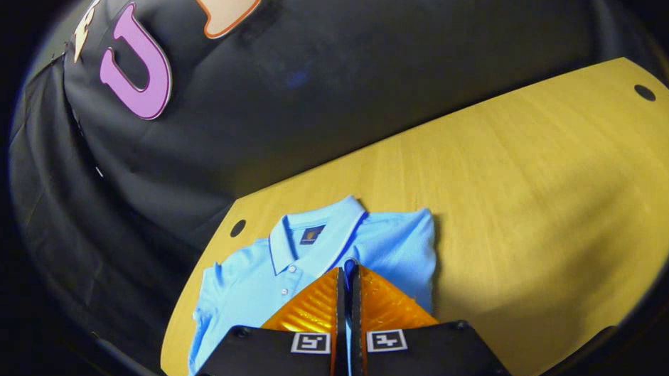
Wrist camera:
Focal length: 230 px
Which is closer to the camera if you compare the spot at column 239, row 322 and the tabletop @ column 535, row 192?
(A) the tabletop @ column 535, row 192
(B) the spot at column 239, row 322
Answer: A
Which is nearer in depth, the spot at column 446, row 264 or the spot at column 207, row 113?
(A) the spot at column 446, row 264
(B) the spot at column 207, row 113
Answer: A
Which is the closer of the two, the spot at column 338, row 9 or the spot at column 279, row 216?
(A) the spot at column 338, row 9
(B) the spot at column 279, row 216
Answer: A
So how far away from us is the spot at column 295, row 202 in this picture?
(A) 18.2 centimeters
(B) 39.9 centimeters
Answer: B
How far off is the spot at column 292, row 261 from whoever took this picture?
(A) 50.9 centimeters
(B) 15.7 centimeters
(C) 91.5 centimeters
(D) 28.3 centimeters
Answer: D
